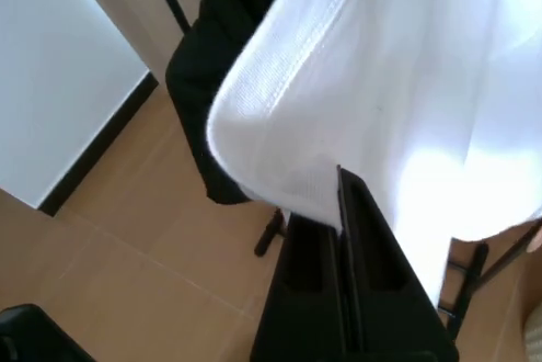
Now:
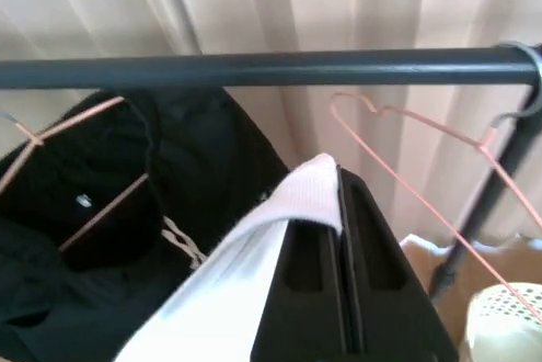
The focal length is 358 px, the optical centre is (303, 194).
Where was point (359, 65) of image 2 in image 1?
out of view
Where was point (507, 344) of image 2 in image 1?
out of view
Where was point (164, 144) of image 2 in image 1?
out of view
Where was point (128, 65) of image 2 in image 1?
out of view
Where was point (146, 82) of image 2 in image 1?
out of view
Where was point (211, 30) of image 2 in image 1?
out of view
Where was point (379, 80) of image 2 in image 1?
out of view
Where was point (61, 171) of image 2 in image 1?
out of view
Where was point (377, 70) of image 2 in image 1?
out of view
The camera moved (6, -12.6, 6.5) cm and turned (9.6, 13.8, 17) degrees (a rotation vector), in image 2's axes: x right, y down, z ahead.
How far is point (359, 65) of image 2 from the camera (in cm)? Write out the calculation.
Match in image 1: out of view, so can't triangulate
Depth ≈ 24.3 cm
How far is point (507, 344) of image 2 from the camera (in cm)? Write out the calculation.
Match in image 1: out of view, so can't triangulate
Depth ≈ 117.8 cm
